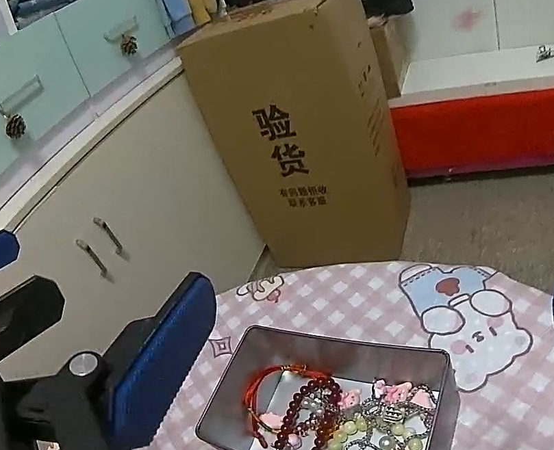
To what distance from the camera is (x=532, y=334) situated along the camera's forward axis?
10.15 inches

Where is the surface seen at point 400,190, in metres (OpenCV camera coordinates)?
(0.392, -0.108, 1.309)

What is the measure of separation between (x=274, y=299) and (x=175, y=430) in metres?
0.16

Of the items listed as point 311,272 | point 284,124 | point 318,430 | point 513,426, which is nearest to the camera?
point 513,426

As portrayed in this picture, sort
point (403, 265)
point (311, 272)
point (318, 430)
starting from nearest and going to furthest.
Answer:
point (318, 430)
point (403, 265)
point (311, 272)

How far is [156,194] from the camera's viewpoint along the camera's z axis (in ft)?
3.40

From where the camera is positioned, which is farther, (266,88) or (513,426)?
(266,88)

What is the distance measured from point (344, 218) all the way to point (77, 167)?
2.461 feet

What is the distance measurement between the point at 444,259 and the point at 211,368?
3.382ft

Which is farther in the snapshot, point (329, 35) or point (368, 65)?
point (368, 65)

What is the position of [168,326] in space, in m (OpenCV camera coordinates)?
(-0.026, 0.024, 0.096)

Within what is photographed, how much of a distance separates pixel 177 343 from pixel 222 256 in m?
1.18

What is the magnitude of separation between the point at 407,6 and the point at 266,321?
126.1cm

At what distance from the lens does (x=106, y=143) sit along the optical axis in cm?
90.0

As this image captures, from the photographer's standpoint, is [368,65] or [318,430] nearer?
[318,430]

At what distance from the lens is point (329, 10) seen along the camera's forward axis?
0.87 m

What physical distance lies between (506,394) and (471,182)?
1323 mm

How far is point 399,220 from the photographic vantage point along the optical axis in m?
1.29

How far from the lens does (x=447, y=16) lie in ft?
4.34

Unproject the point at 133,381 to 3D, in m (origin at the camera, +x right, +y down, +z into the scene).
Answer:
(-0.030, 0.032, 0.079)

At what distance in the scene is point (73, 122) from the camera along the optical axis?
92.1cm

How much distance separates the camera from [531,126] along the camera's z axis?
114.3cm

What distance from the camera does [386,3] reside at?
117.2cm
